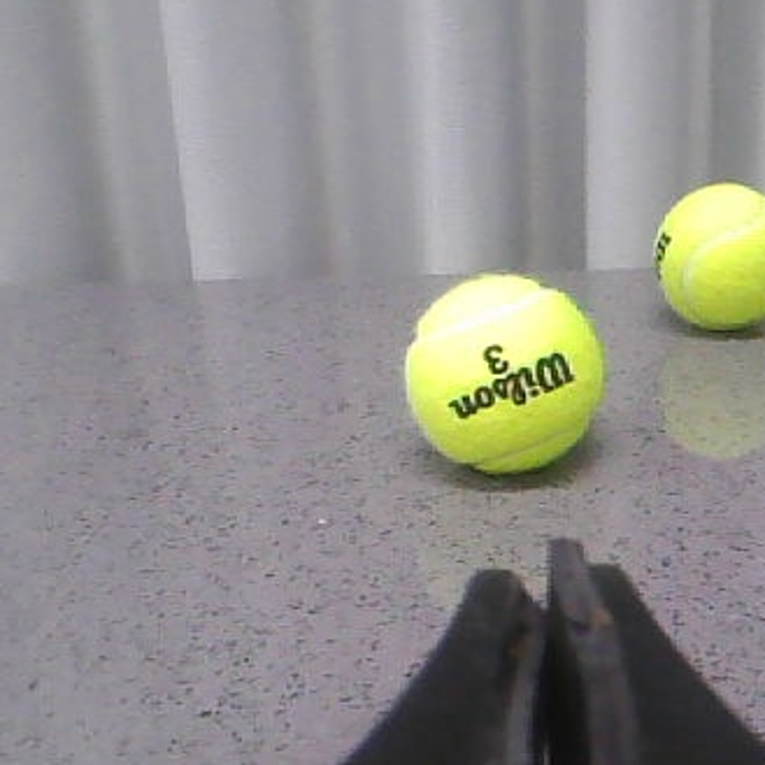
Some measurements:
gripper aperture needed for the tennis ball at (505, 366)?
Approx. 6.5 cm.

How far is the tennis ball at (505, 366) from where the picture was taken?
Approx. 36.4 cm.

